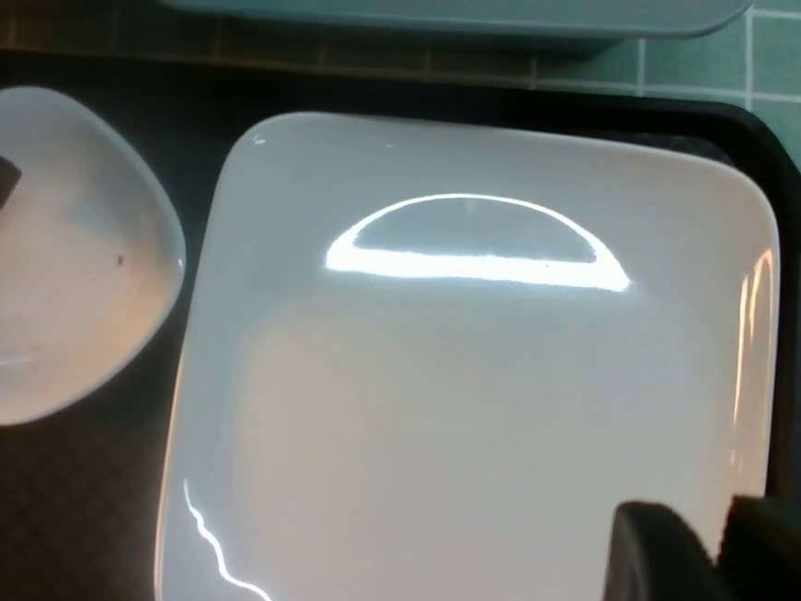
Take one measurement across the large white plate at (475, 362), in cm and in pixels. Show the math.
Physical span ≈ 24.2 cm
Opposite edges: (178, 381), (768, 431)
Span in pixels = √((768 − 178)² + (431 − 381)²) = 592 px
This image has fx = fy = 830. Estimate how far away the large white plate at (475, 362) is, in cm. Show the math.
Depth = focal length × physical span ÷ span in pixels = 830 × 24.2 ÷ 592 = 33.9 cm
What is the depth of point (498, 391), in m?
0.353
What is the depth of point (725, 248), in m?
0.347
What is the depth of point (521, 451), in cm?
35.1
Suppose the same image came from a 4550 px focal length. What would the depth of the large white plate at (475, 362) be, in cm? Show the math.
Depth = focal length × physical span ÷ span in pixels = 4550 × 24.2 ÷ 592 = 186.0 cm
